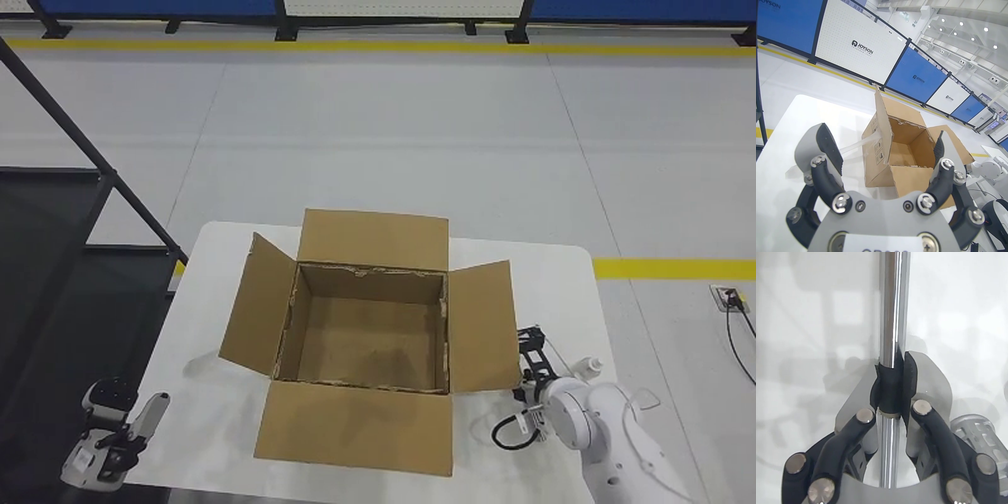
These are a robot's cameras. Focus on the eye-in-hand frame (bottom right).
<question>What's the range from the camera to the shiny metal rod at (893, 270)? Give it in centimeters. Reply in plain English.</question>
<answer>The shiny metal rod at (893, 270) lies at roughly 8.7 centimeters from the camera.</answer>
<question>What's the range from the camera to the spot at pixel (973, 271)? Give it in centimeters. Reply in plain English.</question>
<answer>The spot at pixel (973, 271) lies at roughly 10.4 centimeters from the camera.</answer>
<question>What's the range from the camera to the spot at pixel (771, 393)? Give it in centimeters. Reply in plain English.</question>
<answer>The spot at pixel (771, 393) lies at roughly 15.1 centimeters from the camera.</answer>
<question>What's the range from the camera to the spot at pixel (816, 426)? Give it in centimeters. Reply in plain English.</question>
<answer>The spot at pixel (816, 426) lies at roughly 16.1 centimeters from the camera.</answer>
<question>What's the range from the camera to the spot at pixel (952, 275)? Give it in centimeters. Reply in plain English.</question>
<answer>The spot at pixel (952, 275) lies at roughly 10.6 centimeters from the camera.</answer>
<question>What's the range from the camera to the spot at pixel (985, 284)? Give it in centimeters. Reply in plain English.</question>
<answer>The spot at pixel (985, 284) lies at roughly 10.7 centimeters from the camera.</answer>
